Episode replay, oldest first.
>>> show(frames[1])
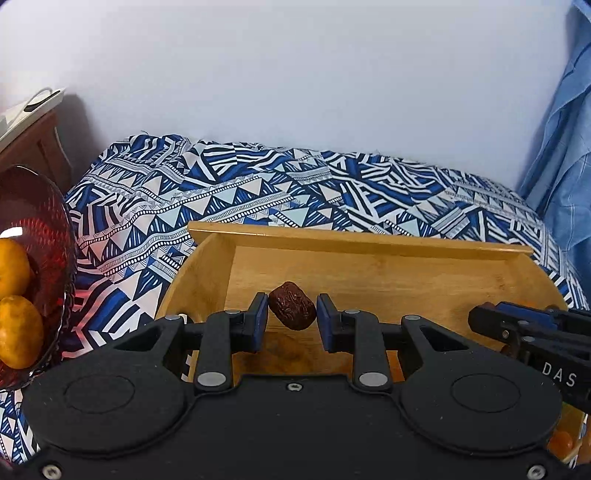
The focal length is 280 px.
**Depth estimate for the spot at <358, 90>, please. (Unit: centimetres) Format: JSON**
{"result_cm": 38.0}

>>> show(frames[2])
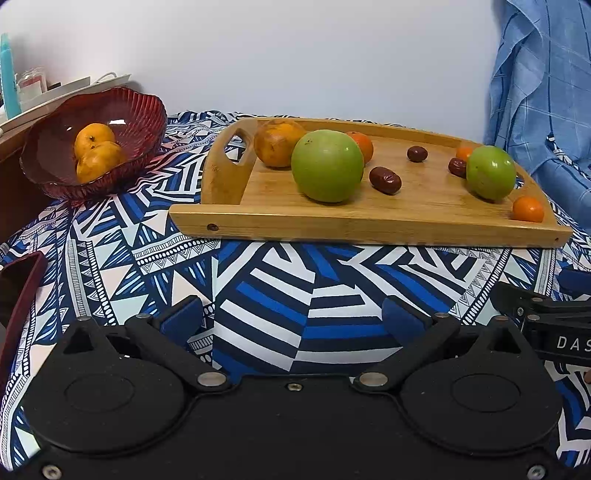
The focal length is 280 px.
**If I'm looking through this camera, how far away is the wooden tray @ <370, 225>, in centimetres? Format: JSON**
{"result_cm": 18.1}

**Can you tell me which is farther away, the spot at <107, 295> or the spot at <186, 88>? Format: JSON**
{"result": "spot at <186, 88>"}

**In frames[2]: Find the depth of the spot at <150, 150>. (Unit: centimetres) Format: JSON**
{"result_cm": 29.2}

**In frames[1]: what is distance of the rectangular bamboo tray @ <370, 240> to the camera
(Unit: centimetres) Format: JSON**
{"result_cm": 23.3}

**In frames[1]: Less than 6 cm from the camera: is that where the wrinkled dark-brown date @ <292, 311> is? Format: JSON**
{"result": false}

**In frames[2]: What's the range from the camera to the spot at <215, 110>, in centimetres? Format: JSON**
{"result_cm": 60.2}

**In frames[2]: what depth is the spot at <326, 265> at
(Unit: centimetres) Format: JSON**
{"result_cm": 17.9}

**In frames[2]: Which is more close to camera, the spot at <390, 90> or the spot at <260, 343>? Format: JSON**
{"result": "spot at <260, 343>"}

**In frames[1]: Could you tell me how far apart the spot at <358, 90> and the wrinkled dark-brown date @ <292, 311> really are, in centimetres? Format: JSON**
{"result_cm": 36.7}

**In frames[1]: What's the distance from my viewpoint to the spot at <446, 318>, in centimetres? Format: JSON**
{"result_cm": 19.8}

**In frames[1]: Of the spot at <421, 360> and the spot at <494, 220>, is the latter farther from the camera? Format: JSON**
{"result": true}

